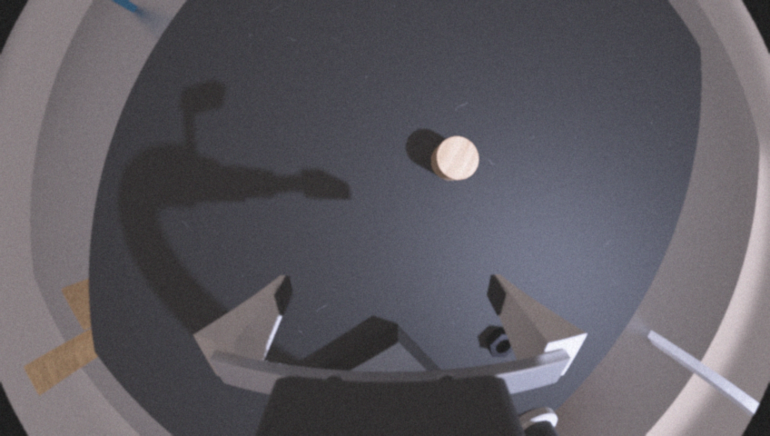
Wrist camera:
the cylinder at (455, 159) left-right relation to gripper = right
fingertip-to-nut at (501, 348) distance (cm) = 22.8
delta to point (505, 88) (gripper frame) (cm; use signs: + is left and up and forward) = [-12.6, 13.2, 16.3]
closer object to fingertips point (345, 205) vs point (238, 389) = point (345, 205)
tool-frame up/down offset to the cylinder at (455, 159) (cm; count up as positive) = 5.4
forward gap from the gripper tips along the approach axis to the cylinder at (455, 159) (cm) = 11.0
